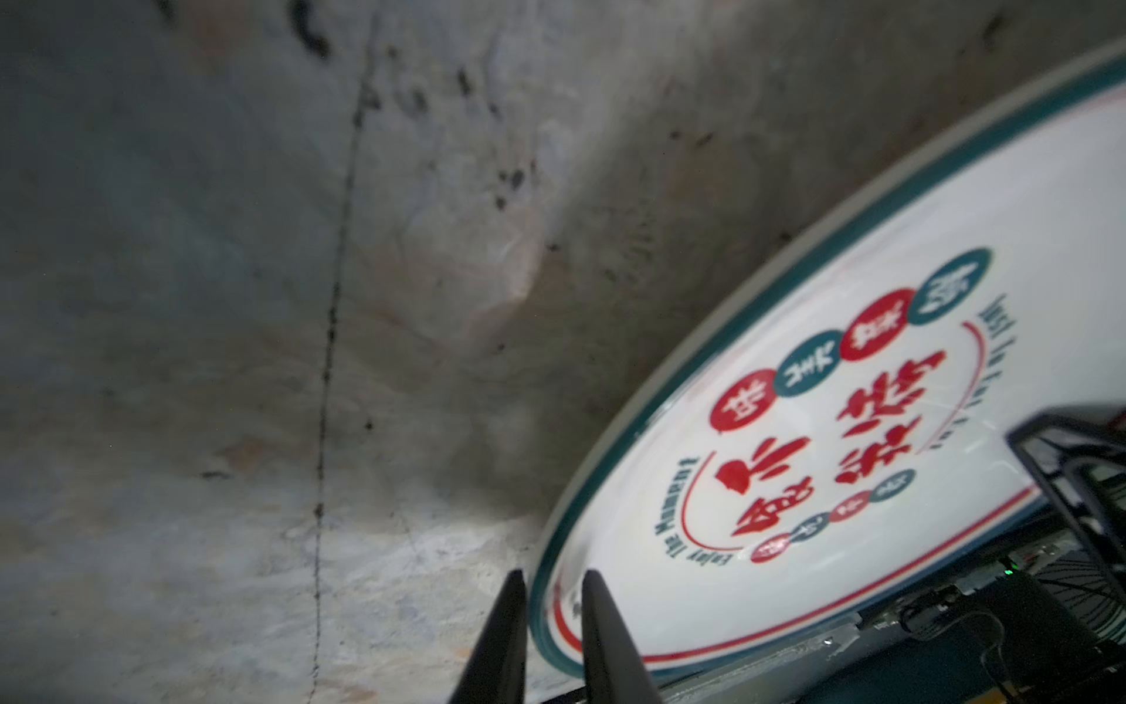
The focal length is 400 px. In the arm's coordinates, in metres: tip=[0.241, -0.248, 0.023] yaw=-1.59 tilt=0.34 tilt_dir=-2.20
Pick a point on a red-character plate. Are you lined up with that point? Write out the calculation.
Red-character plate: pixel (803, 465)
Where the gripper would land: (550, 591)
Error right in the image ≈ 0.081 m
Error up in the image ≈ 0.004 m
Image right, in the arm's axes = (cos(yaw), sin(yaw)) = (cos(-1.59), sin(-1.59)) = (-0.019, -1.000)
Image up, in the arm's axes = (-sin(yaw), cos(yaw)) = (1.000, -0.019)
Move = error right · image right + error up · image up = 0.081 · (-0.019, -1.000) + 0.004 · (1.000, -0.019) = (0.002, -0.081) m
Target = tip + move = (0.241, -0.248) + (0.002, -0.081) = (0.243, -0.329) m
Distance to move = √(0.002² + (-0.081)²) = 0.081 m
Lined up (within 0.02 m)? 0.081 ≥ 0.02, so no
